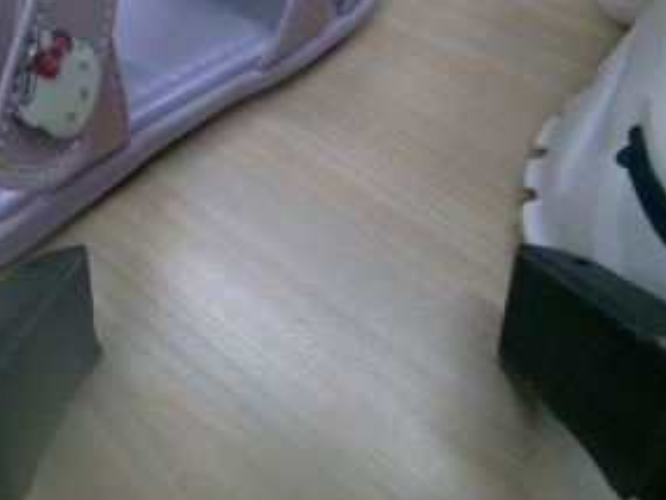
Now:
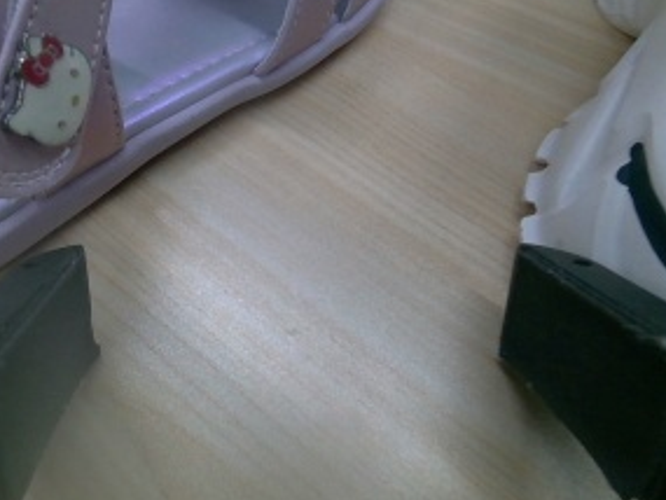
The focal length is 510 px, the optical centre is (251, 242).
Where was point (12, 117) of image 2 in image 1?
[24, 110]
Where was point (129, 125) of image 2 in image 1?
[135, 119]
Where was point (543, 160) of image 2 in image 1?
[542, 147]
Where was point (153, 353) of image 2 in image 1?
[162, 344]
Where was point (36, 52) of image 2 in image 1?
[46, 45]
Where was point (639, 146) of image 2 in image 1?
[637, 129]
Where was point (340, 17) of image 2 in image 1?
[339, 10]
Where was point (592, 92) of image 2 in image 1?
[588, 80]
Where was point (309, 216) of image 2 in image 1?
[313, 206]
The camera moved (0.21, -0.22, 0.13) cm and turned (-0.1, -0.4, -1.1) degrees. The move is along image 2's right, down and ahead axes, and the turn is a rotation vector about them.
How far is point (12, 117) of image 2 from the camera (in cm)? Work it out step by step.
Match in image 1: (24, 110)
Lens distortion: small
With the camera's turn undone = (24, 110) rotated by (0.1, 0.4, 1.1) degrees = (31, 105)
Parallax in x = 31 - 12 = 19 px
Pixels from centre = 31 - 251 = -220 px
Depth = (focal length × move right - pixels from centre × move ahead) / parallax = (510 × 0.21 - (-220) × 0.13) / 19 = (107.1 - (-28.6)) / 19 = 135.7 / 19 = 7.1 cm
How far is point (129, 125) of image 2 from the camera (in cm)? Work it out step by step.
Match in image 1: (135, 119)
Lens distortion: small
With the camera's turn undone = (135, 119) rotated by (0.1, 0.4, 1.1) degrees = (141, 116)
Parallax in x = 141 - 129 = 12 px
Pixels from centre = 141 - 251 = -110 px
Depth = (focal length × move right - pixels from centre × move ahead) / parallax = (510 × 0.21 - (-110) × 0.13) / 12 = (107.1 - (-14.3)) / 12 = 121.4 / 12 = 10.1 cm
